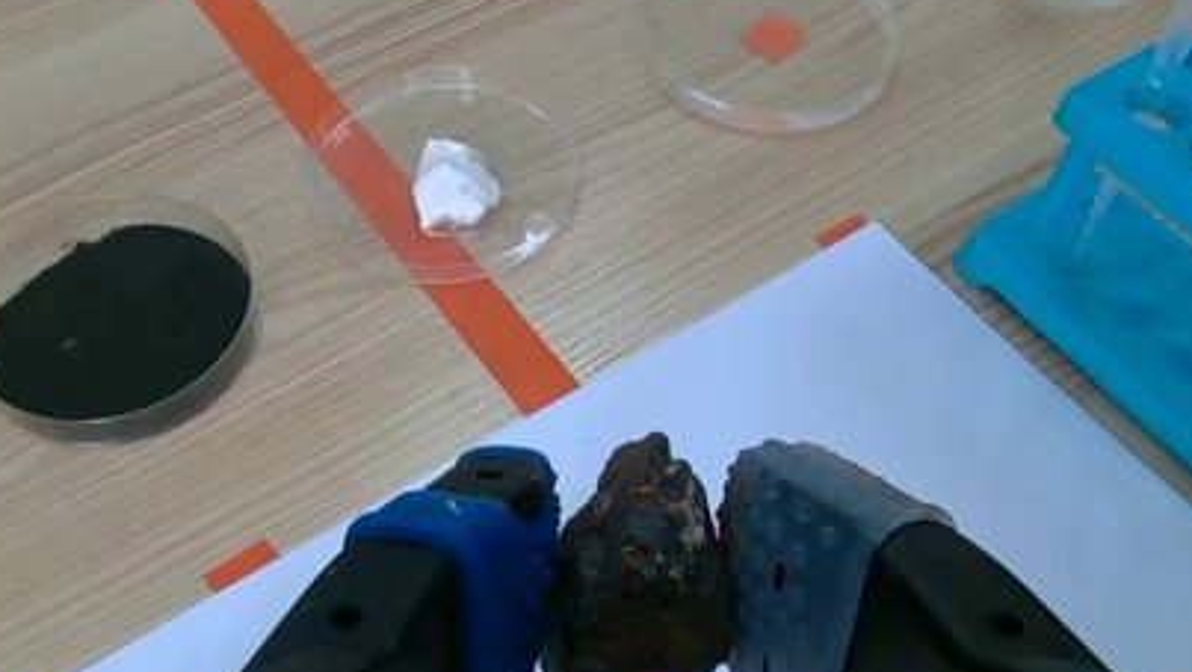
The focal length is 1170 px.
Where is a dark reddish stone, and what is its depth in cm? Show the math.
Pixel: (643, 575)
Edge pixels: (554, 575), (729, 575)
Size in pixels = 729 - 554 = 175 px
Real size ~ 2.0 cm
Distance from the camera = focal length * real size / size in pixels = 1170 * 2.0 / 175 = 13.4 cm
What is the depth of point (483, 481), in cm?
13.1
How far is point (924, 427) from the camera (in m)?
0.340
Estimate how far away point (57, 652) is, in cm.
30.7
